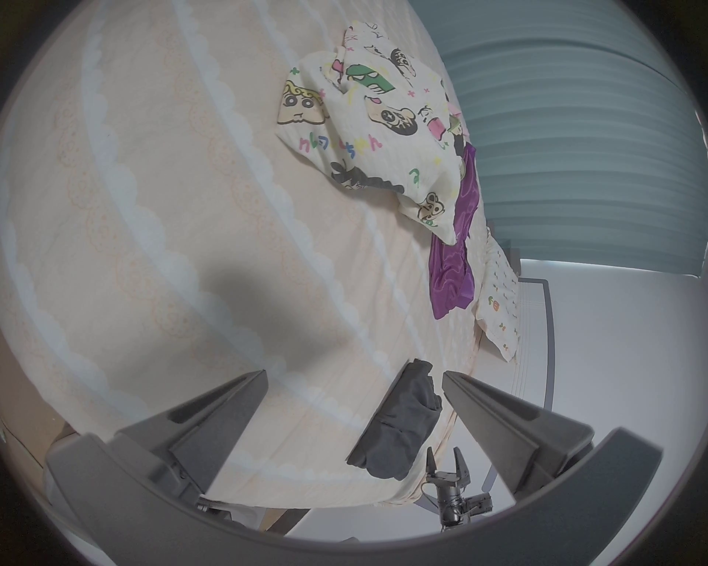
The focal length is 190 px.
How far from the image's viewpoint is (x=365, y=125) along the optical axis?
0.108m

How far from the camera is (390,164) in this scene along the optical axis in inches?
4.98

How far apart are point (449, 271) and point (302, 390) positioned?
0.967 ft

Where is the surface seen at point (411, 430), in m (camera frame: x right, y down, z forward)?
(0.081, 0.207, 0.222)

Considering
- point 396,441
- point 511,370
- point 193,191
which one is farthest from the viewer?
point 511,370

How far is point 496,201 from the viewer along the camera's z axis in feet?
3.870

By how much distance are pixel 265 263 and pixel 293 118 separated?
10.3 cm

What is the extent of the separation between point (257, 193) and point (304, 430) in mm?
194

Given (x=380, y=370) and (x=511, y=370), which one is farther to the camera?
(x=511, y=370)

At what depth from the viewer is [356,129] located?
106mm

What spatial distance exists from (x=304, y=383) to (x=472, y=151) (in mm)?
470

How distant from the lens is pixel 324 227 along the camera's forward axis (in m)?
0.149

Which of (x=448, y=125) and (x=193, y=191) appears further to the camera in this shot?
(x=448, y=125)

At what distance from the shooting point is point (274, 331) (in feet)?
0.406

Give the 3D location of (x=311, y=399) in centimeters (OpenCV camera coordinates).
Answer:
(-3.7, 10.1, 14.8)

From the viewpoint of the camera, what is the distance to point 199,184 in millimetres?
81

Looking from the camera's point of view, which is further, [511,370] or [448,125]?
[511,370]

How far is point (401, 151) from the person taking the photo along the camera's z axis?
0.122 m

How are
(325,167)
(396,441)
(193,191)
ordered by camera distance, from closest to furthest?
(193,191) → (325,167) → (396,441)

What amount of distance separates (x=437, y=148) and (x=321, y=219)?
0.117m

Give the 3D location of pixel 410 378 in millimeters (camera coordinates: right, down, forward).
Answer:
(82, 136, 250)

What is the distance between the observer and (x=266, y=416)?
117mm
